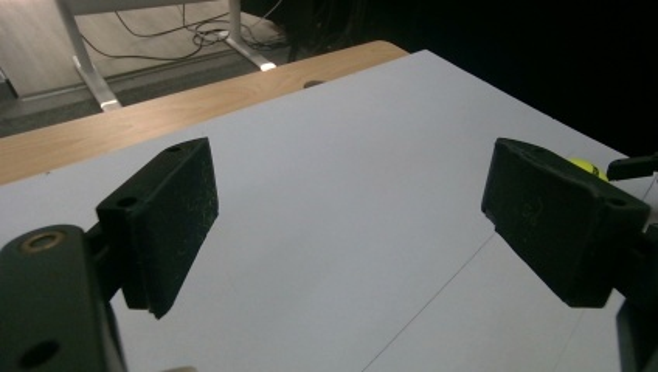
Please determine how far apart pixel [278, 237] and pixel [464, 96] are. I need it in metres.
roughly 0.398 metres
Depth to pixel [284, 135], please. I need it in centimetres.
That's 38.8 centimetres.
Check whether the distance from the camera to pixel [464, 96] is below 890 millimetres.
yep
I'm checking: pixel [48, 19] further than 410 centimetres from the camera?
nope
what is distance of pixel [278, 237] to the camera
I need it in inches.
About 11.4 inches.
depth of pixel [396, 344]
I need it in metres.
Roughly 0.241 metres from the viewpoint.
